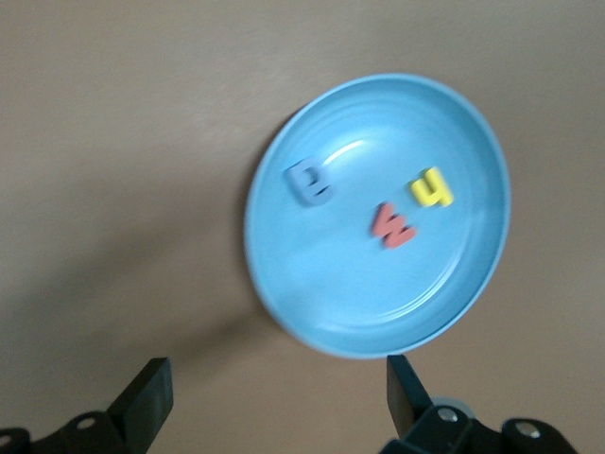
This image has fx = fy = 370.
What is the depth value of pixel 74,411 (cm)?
That's 24.2 centimeters.
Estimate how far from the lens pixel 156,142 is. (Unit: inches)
8.9 inches from the camera.
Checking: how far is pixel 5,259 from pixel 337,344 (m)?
My estimate is 0.216 meters.
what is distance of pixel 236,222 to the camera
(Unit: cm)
The camera is 24.7 centimeters from pixel 236,222.
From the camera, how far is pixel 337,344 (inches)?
That's 10.3 inches.
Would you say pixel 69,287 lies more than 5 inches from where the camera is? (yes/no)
Yes.
